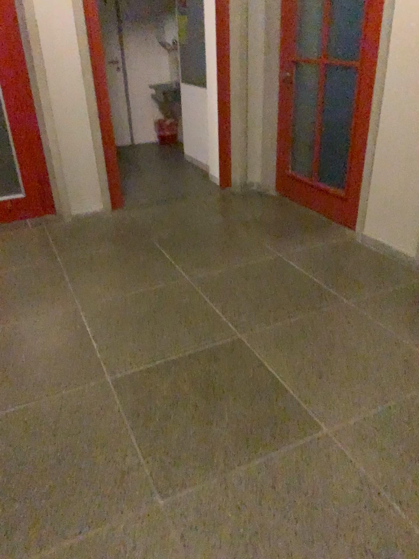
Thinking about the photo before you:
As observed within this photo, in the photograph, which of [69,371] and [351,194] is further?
[351,194]

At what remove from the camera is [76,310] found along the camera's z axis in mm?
2596

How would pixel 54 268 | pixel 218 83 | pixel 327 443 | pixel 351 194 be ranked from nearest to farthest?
pixel 327 443 → pixel 54 268 → pixel 351 194 → pixel 218 83

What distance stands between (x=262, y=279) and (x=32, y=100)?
7.17 feet

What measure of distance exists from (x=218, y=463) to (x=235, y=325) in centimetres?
87

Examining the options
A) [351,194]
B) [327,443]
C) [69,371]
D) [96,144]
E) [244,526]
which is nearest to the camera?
[244,526]

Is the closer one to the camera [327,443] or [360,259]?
[327,443]

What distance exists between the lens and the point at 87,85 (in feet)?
11.4

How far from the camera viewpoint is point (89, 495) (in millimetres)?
1563

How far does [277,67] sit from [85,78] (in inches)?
62.6

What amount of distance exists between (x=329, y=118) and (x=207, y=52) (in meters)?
1.37

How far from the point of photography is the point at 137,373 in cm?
211

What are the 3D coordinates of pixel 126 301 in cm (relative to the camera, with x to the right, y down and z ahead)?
(-47, 16, 265)

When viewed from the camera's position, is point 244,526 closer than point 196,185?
Yes

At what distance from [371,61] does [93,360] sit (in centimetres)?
245

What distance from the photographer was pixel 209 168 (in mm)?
4512

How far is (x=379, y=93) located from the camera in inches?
113

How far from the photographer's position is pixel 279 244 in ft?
10.6

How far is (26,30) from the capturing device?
10.5 ft

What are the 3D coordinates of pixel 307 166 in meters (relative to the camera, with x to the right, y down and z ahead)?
(0.81, -0.88, 3.79)

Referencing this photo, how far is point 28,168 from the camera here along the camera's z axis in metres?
3.71

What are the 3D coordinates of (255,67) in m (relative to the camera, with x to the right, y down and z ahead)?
(0.40, -1.77, 4.00)

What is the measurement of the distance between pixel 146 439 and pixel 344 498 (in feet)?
2.41
